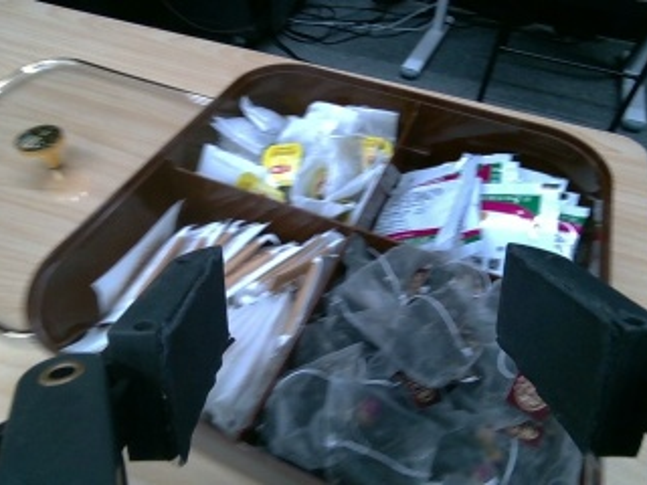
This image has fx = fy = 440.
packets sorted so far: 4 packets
Using depth, how far is the gold knob at (41,140) from the surface at (472,29)? Reply in plain English. Answer: The distance is about 1883 mm.
distance from camera to the brown compartment box at (522,126)? Reply in plain English. Answer: The camera is 296 mm from the brown compartment box at (522,126).
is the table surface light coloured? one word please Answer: yes
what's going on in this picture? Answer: a robot gripper is held over a brown divided tray of tea bags, packets and paper-wrapped sticks on a wooden table.
What's the distance from my viewpoint to the gold knob at (41,140)? Reply in plain English. Answer: It's 322 mm away.
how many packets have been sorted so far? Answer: 4 packets
